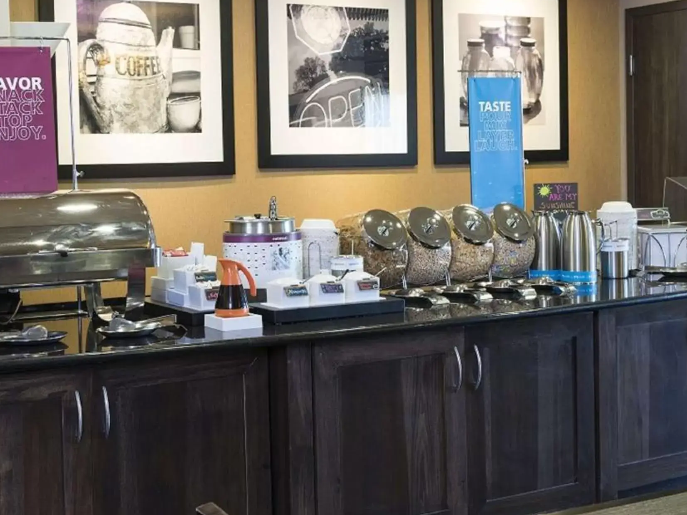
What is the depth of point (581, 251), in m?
4.090
